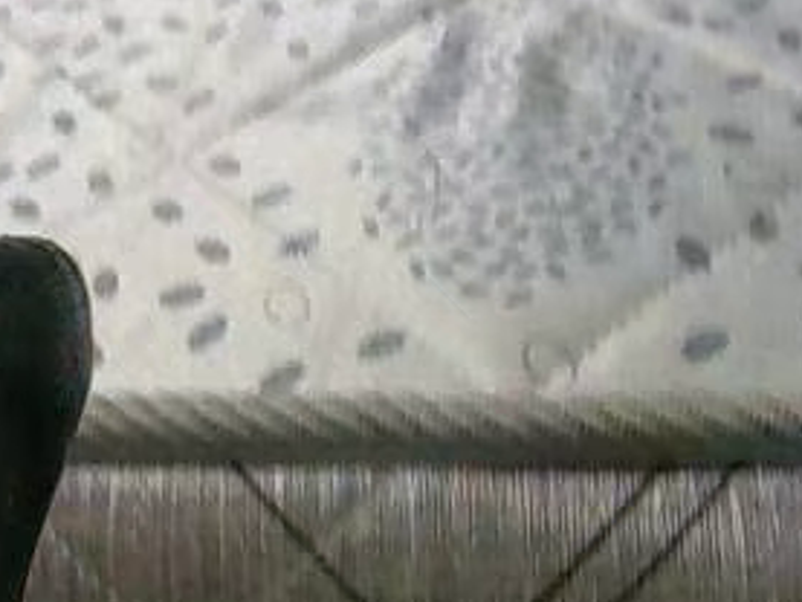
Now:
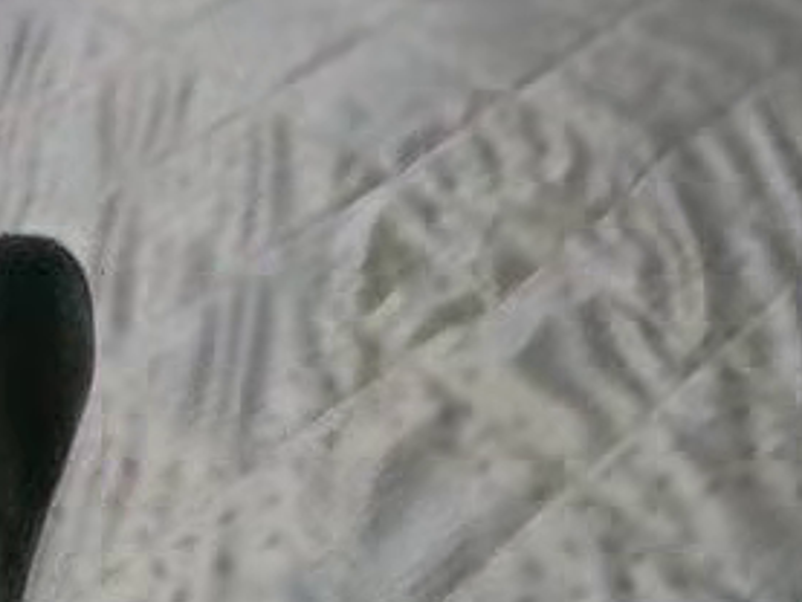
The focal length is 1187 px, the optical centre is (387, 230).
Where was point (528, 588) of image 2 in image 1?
out of view
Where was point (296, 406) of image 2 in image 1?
out of view
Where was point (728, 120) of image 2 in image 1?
out of view
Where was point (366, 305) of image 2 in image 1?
out of view
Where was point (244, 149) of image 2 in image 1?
out of view
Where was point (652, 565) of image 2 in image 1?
out of view
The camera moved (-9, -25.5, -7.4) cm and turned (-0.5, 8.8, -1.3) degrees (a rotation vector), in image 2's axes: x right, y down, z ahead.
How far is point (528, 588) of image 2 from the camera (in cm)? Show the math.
Match in image 1: out of view, so can't triangulate
Depth ~ 43.1 cm
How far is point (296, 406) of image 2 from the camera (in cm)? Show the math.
Match in image 1: out of view, so can't triangulate
Depth ~ 49.6 cm
